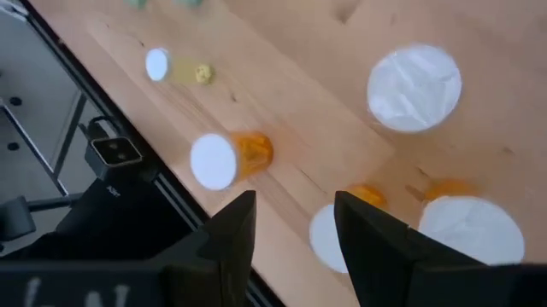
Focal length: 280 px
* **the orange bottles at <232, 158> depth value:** 20.3 cm
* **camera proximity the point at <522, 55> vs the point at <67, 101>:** The point at <522, 55>
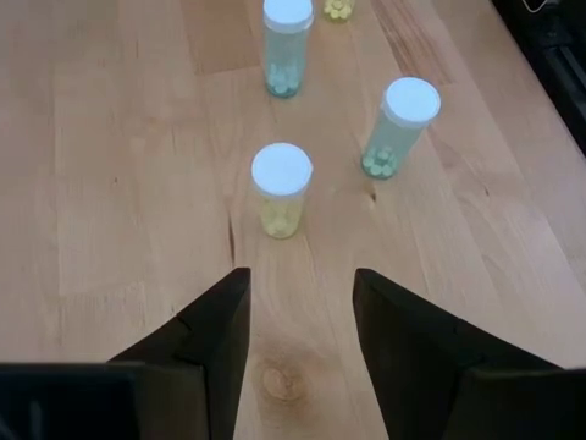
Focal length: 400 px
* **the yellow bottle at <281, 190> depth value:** 17.6 cm
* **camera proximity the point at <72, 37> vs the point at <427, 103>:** The point at <427, 103>
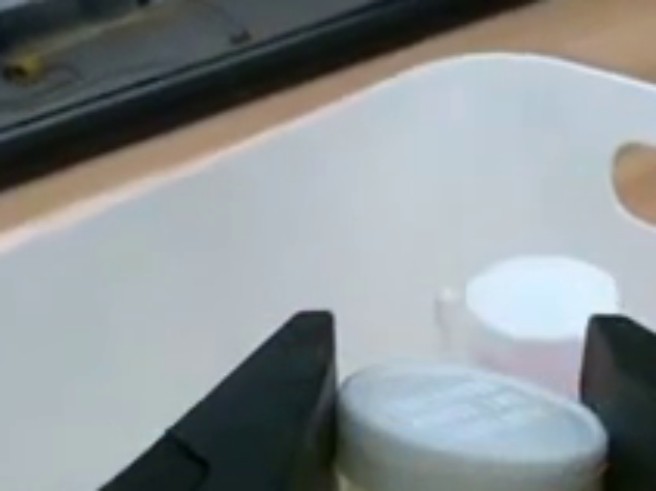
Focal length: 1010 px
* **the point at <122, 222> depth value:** 19.7 cm
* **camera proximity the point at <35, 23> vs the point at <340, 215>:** The point at <340, 215>
